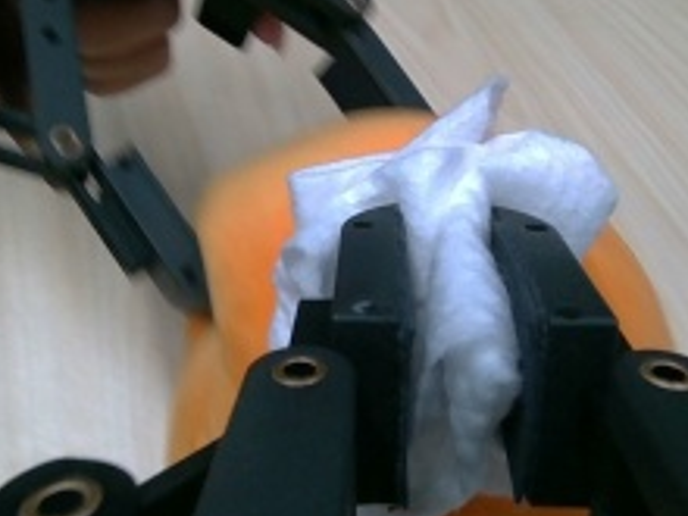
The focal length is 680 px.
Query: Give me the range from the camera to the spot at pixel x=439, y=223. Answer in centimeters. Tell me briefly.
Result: From where the picture was taken, the spot at pixel x=439, y=223 is about 9.6cm away.
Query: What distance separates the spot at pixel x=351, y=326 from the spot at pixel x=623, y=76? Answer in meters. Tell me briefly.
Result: From the spot at pixel x=351, y=326 to the spot at pixel x=623, y=76 it is 0.327m.
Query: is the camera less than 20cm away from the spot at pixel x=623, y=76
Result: no
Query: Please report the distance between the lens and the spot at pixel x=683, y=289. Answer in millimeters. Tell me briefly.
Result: The spot at pixel x=683, y=289 sits 269mm from the camera.
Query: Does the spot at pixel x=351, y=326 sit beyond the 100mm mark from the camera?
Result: no
